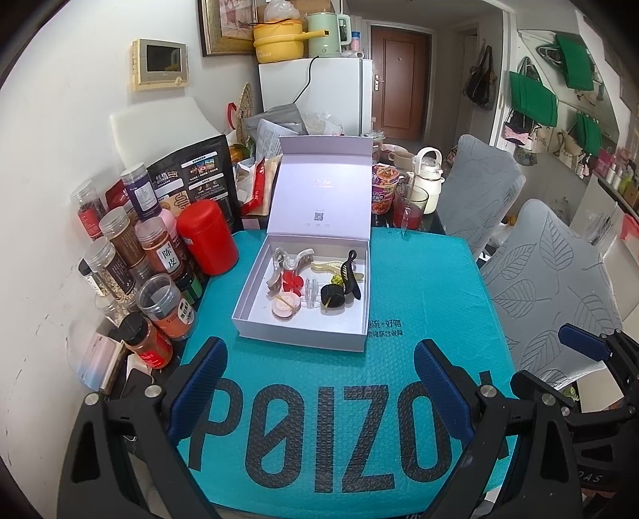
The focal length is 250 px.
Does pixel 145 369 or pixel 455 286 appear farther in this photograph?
pixel 455 286

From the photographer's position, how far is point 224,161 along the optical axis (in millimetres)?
496

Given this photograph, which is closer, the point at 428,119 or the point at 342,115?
the point at 342,115

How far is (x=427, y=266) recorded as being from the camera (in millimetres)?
515

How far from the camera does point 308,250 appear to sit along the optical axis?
524 millimetres

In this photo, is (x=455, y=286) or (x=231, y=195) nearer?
(x=455, y=286)

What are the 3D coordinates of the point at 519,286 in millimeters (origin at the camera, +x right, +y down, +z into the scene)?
(495, 40, 450)

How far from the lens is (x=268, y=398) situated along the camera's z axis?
344 millimetres

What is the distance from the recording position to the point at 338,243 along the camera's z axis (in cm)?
51.9

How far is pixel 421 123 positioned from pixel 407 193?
3748mm

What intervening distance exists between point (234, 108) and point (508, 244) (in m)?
1.093

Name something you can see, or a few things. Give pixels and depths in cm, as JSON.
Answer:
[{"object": "open lilac cardboard box", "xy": [304, 335], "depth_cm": 38.2}, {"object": "teal padded mat", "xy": [418, 287], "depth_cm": 48.2}]

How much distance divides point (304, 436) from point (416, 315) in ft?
0.962

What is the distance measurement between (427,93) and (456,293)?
12.786 ft

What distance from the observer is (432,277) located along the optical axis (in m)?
0.495

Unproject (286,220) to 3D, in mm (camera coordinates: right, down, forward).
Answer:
(-70, -110, 530)

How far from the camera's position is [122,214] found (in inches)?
12.61

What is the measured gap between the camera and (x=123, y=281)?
0.330 m
